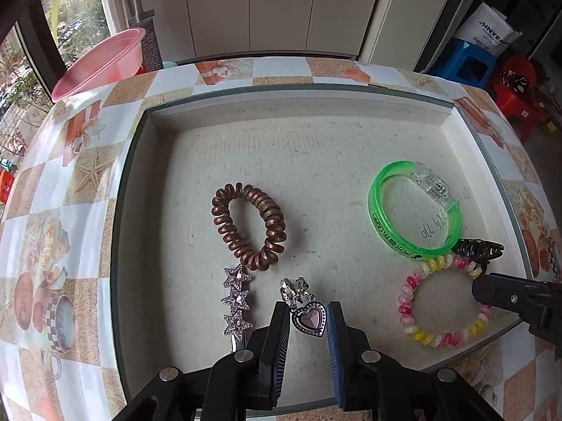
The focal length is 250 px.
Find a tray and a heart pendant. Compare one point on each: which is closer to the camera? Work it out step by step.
Tray: at (306, 104), depth ~ 18.4 cm
Heart pendant: at (309, 319), depth ~ 12.7 cm
Depths: 12.7 < 18.4
Closer: heart pendant
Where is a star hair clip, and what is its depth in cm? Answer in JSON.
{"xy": [236, 300], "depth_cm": 13.4}
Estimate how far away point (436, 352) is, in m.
0.147
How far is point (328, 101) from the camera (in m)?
0.183
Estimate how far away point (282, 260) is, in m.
0.153
